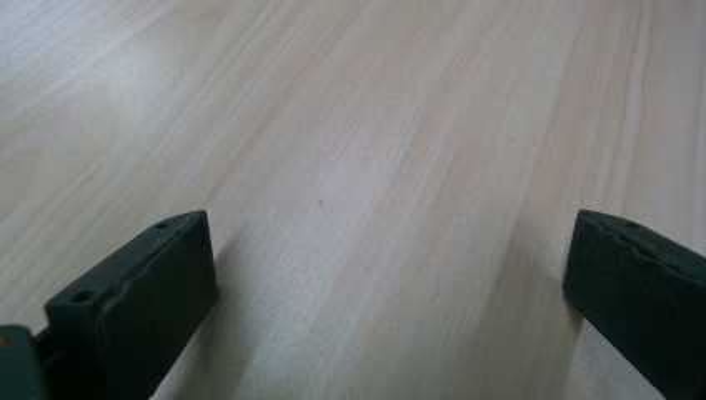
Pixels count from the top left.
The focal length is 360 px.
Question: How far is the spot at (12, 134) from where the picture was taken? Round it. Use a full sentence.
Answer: The z-distance from the camera to the spot at (12, 134) is 12 centimetres.

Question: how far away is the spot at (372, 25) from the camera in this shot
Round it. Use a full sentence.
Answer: The z-distance from the camera to the spot at (372, 25) is 15 centimetres.

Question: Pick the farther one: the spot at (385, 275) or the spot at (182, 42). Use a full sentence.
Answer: Of the spot at (385, 275) and the spot at (182, 42), the one with the larger depth is the spot at (182, 42).

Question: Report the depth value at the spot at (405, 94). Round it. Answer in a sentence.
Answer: The camera's distance to the spot at (405, 94) comes out to 13 centimetres.

